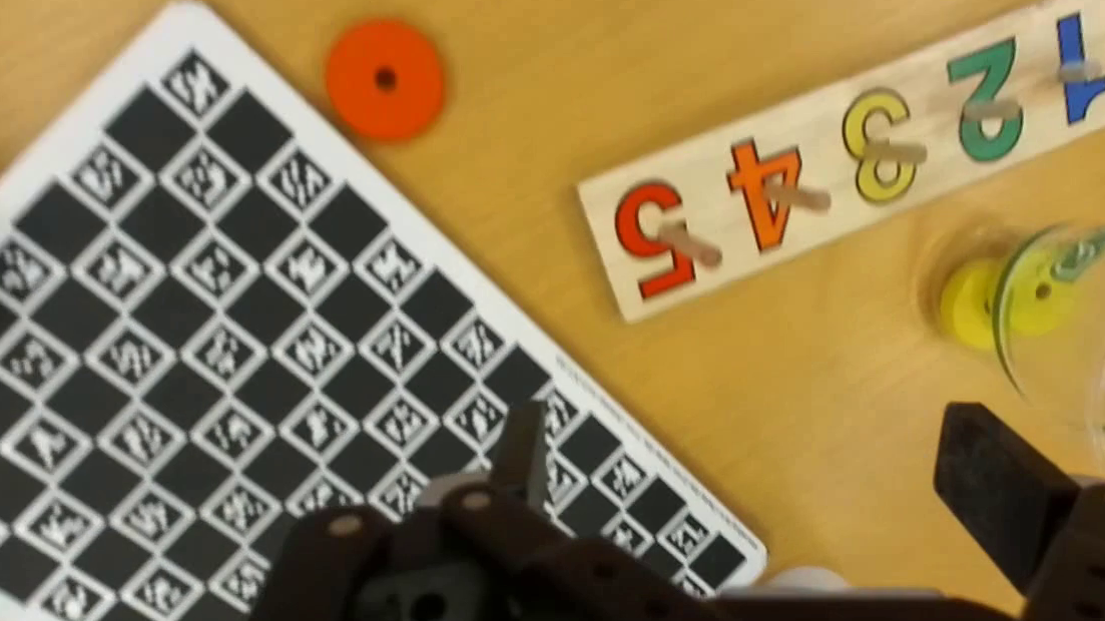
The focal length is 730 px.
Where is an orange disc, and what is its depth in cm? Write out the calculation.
Position in the image: (383, 62)
Endpoints: (384, 20), (384, 139)
Span in pixels = 139 - 20 = 119 px
True span ~ 3.7 cm
Depth = focal length * true span / span in pixels = 730 * 3.7 / 119 = 22.7 cm
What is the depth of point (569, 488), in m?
0.289
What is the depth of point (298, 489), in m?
0.265
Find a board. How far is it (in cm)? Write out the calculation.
Position in the image: (689, 187)
Endpoints: (843, 80), (895, 213)
Span in pixels = sqrt((895 - 843)**2 + (213 - 80)**2) = 143 px
True span ~ 5.5 cm
Depth = focal length * true span / span in pixels = 730 * 5.5 / 143 = 28.1 cm
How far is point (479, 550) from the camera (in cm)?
10.6
